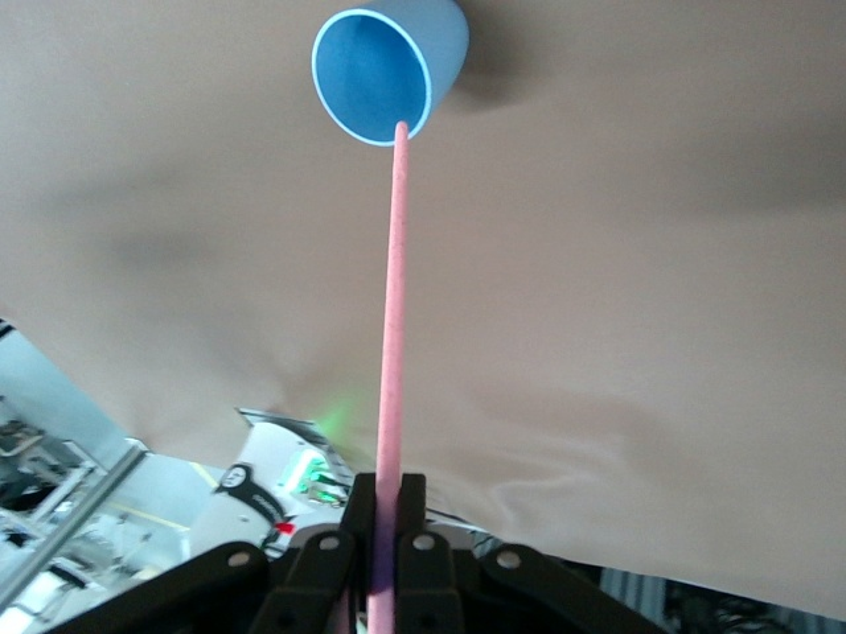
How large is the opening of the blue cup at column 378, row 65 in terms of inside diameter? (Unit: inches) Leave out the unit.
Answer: 2.7
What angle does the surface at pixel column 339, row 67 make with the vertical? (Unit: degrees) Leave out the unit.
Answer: 5
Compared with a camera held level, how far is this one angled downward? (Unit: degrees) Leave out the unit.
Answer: 41
